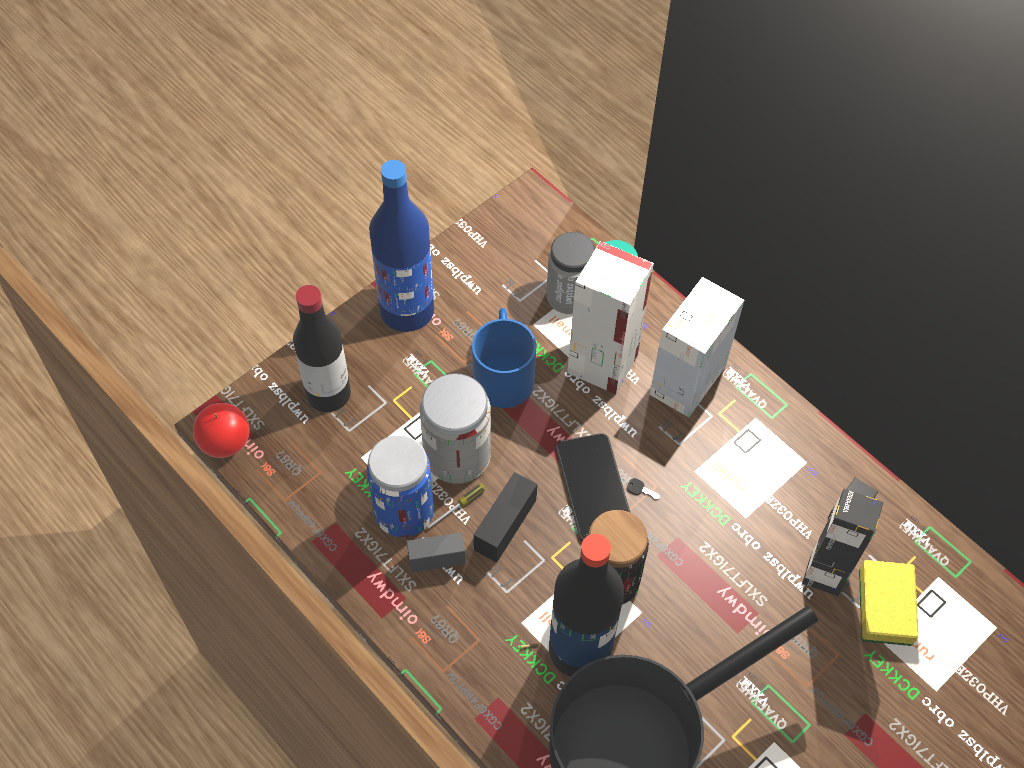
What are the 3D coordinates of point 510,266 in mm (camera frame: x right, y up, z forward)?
(-2, 167, 1943)

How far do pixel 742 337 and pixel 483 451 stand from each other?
2.832 ft

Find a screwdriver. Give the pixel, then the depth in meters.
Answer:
[463,501], 1.743 meters

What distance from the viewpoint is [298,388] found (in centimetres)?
183.7

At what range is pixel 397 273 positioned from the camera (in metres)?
1.76

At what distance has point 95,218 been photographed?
2.84 metres

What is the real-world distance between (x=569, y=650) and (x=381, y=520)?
0.977 feet

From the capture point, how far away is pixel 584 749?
1.59m

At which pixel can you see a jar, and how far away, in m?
(400, 486), 1.608 m

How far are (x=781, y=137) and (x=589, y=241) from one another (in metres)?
0.39

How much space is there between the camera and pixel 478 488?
175.2 centimetres

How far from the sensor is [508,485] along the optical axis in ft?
5.62

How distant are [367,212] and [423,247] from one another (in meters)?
1.14

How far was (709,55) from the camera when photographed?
6.649ft

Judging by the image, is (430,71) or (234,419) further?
(430,71)

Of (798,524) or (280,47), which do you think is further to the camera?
(280,47)

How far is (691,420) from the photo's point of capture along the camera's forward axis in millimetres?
1819

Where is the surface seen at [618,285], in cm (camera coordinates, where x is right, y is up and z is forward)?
(12.9, 12.0, 166.6)

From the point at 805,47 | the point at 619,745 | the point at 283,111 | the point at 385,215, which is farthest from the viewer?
the point at 283,111
